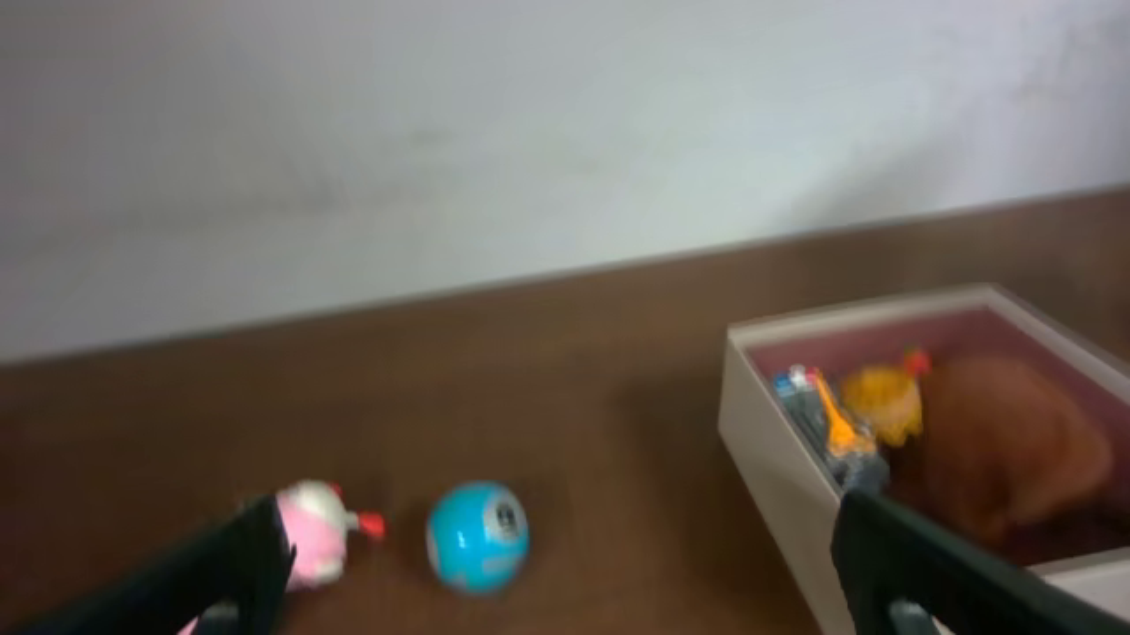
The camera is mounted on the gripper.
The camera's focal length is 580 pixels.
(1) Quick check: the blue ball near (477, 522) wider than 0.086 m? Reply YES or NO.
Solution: NO.
